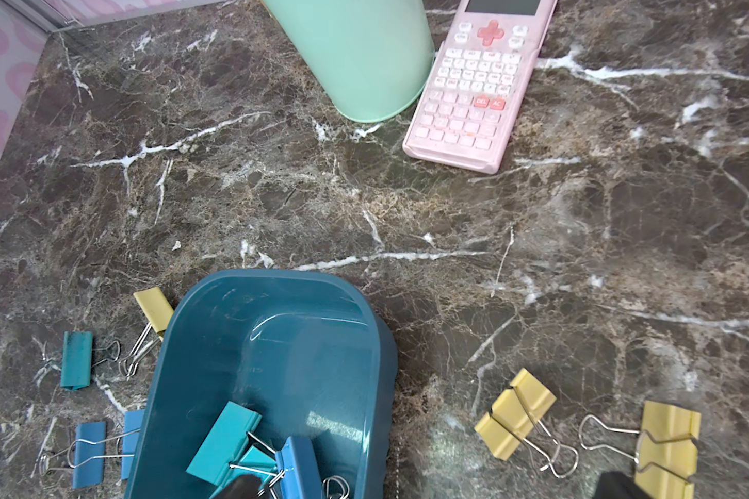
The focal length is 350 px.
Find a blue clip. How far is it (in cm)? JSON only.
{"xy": [75, 370], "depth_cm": 33.2}
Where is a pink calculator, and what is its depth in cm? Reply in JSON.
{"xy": [460, 127], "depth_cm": 26.9}
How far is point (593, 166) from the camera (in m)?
0.252
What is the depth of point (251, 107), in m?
0.362
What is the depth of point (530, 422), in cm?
21.5
